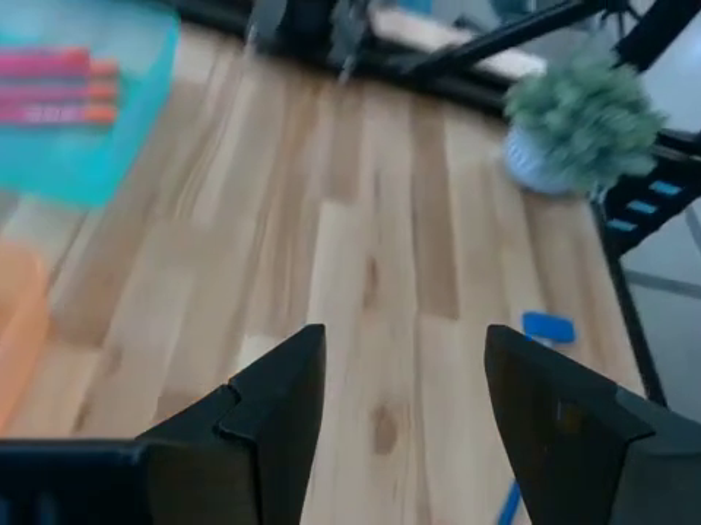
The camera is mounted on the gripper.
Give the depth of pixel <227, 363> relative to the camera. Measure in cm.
Depth: 33.5 cm.
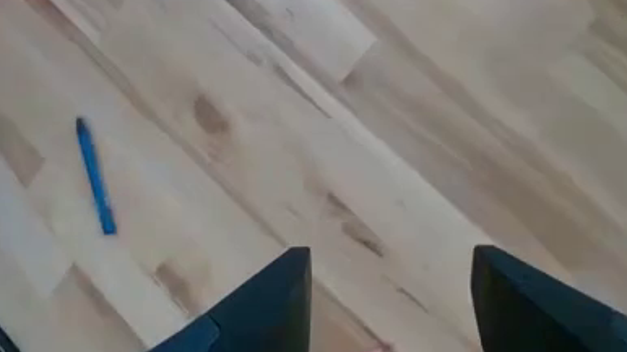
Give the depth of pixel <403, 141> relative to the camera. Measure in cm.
Depth: 30.7 cm.
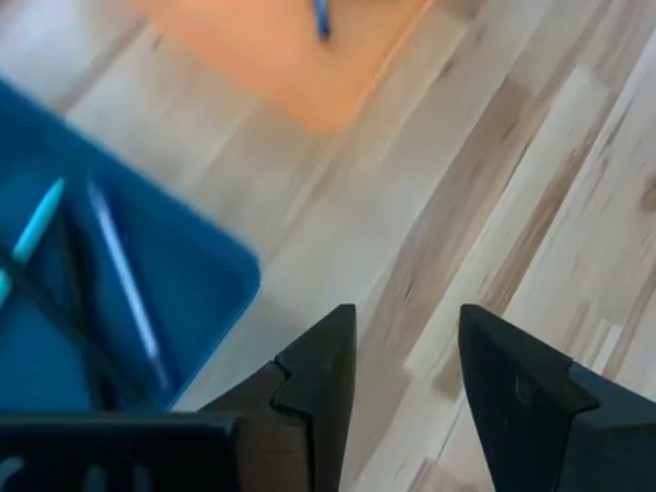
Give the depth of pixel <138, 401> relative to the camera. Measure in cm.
Depth: 26.5 cm.
